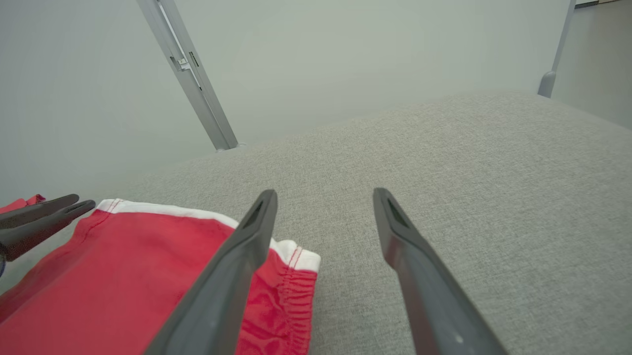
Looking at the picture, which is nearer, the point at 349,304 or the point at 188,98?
the point at 349,304

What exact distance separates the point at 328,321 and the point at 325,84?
0.593 metres

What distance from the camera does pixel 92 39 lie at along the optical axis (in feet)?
1.783

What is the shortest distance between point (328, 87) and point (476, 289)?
590 millimetres

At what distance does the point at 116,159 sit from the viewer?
0.719 metres

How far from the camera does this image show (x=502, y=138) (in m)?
0.266

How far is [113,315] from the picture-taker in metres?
0.184

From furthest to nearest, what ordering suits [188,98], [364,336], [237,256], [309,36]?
1. [188,98]
2. [309,36]
3. [364,336]
4. [237,256]

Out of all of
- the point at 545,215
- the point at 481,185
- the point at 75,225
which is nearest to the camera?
the point at 545,215

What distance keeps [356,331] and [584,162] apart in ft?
0.835

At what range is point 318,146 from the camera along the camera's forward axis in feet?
1.109

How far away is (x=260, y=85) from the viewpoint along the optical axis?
2.080ft

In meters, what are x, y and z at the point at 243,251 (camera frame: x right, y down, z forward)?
(-0.022, 0.023, 0.075)

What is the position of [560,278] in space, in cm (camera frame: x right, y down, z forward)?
(15.0, 6.3, 14.3)

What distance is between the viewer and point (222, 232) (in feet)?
0.729

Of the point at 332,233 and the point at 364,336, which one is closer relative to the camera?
the point at 364,336

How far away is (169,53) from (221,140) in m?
0.249

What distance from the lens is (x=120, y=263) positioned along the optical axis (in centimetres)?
22.0

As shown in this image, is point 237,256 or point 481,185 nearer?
point 237,256

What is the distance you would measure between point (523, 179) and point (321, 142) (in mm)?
228

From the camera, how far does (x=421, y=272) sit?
68 mm

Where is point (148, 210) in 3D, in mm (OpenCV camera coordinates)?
(-188, 38, 270)

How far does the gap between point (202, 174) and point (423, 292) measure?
0.339m
